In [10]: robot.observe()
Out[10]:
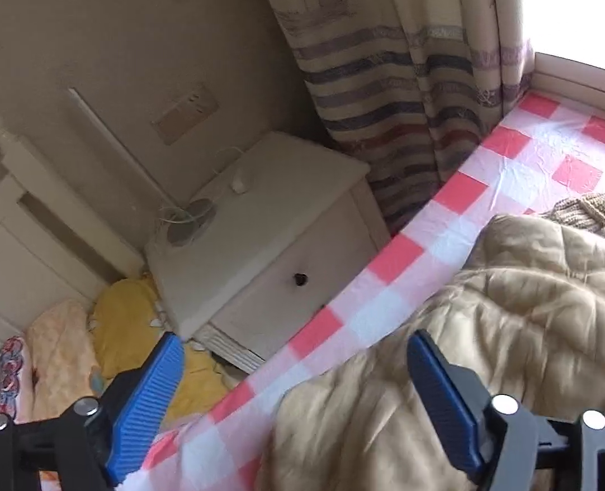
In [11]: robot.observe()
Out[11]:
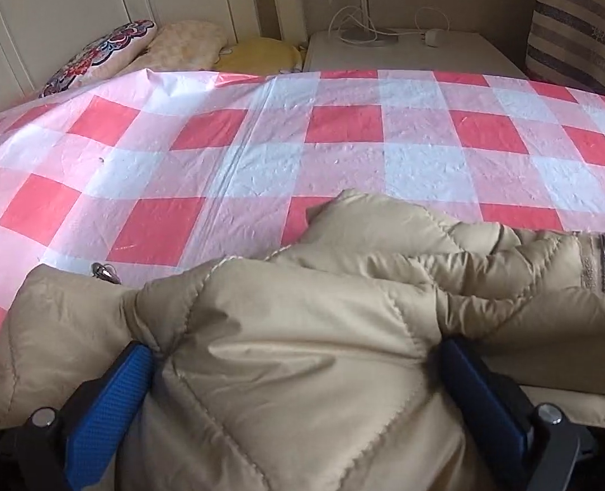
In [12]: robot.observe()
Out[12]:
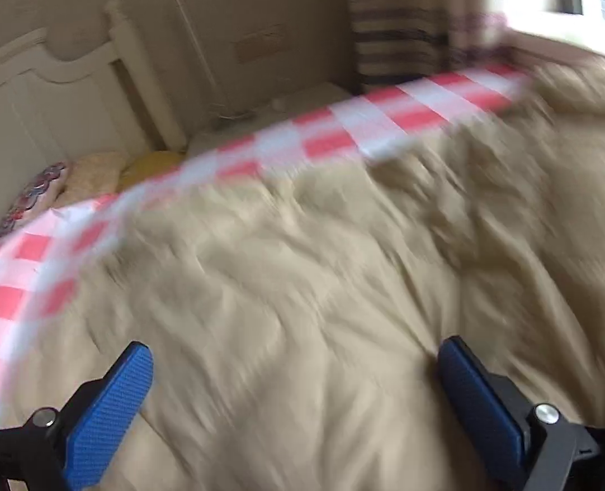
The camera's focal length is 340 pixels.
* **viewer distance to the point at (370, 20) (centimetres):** 71.6
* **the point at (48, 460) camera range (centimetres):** 4.6
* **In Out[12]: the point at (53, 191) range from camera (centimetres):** 81.0
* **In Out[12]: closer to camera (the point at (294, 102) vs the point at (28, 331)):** point at (28, 331)
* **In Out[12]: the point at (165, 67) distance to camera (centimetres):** 91.0
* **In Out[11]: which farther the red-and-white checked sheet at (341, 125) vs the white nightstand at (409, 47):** white nightstand
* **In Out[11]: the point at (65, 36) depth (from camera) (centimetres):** 79.3
